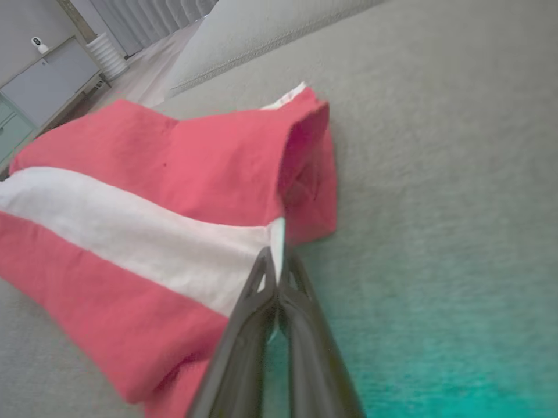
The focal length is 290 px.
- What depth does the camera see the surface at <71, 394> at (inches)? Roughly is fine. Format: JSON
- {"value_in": 5}
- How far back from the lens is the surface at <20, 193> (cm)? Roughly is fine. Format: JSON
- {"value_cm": 17}
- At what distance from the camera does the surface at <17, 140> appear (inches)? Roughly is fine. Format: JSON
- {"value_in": 74}
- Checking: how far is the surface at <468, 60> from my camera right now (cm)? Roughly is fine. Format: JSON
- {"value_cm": 15}
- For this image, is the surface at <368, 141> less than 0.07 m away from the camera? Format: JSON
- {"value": false}
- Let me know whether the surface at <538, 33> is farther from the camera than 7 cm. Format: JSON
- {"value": true}
